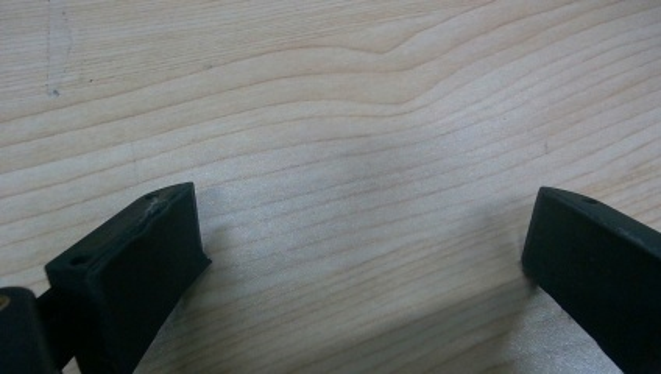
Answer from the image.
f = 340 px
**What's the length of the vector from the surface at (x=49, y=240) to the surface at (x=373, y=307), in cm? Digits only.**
9.6

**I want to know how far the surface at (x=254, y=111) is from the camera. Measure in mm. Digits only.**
118

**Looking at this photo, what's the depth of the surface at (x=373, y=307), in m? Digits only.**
0.091

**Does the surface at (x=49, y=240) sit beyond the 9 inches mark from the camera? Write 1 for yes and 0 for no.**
0

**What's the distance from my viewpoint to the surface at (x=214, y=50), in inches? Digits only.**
5.1

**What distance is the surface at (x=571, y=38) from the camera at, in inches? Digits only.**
5.2

